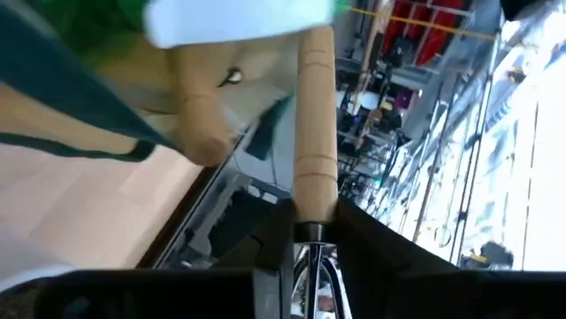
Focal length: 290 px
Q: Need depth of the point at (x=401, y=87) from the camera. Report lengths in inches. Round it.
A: 197
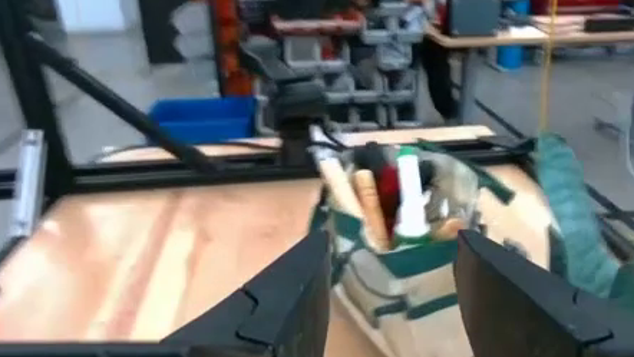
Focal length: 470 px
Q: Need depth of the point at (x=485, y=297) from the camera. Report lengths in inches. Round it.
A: 3
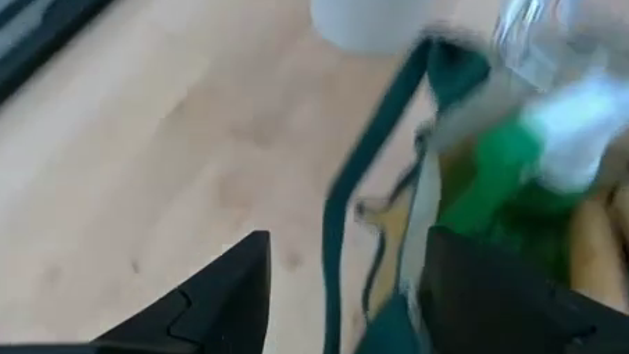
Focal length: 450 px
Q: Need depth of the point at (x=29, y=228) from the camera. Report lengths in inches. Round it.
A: 11
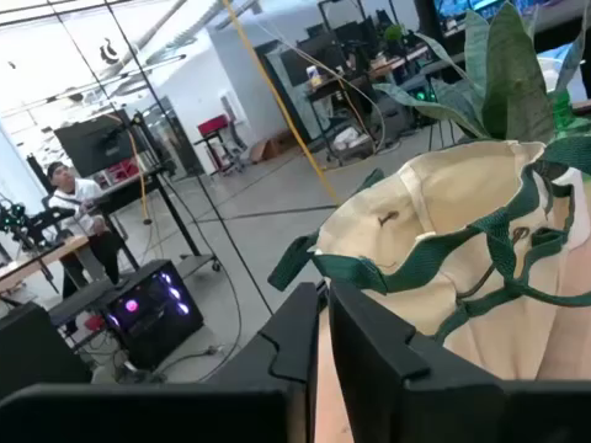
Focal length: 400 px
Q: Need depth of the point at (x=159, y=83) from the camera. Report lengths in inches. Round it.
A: 220
